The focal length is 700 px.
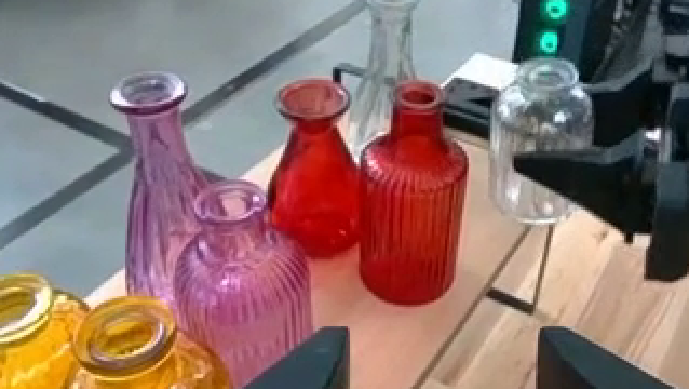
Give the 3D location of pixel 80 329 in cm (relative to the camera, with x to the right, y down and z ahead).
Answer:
(-8.7, 4.5, 23.6)

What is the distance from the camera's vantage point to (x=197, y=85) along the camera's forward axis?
265.2cm

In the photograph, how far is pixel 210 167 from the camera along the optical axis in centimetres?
224.7

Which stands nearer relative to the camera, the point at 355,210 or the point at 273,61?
the point at 355,210

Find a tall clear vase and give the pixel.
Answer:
(389, 48)

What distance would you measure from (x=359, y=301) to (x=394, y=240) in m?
0.051

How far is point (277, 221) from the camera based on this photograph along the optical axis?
0.440m

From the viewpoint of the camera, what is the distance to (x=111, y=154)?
2308mm

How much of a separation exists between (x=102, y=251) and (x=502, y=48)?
1.752m

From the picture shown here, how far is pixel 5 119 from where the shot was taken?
248.7 cm

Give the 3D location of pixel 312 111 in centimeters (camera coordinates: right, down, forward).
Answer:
(-1.8, -4.6, 39.9)

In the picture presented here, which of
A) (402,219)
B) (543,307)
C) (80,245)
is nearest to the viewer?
(402,219)

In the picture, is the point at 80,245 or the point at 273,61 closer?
the point at 80,245

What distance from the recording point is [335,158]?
42.0 centimetres

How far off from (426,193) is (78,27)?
3.007m

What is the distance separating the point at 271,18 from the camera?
10.190 feet

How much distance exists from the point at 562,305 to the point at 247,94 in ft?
6.971

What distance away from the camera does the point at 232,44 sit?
290.6cm
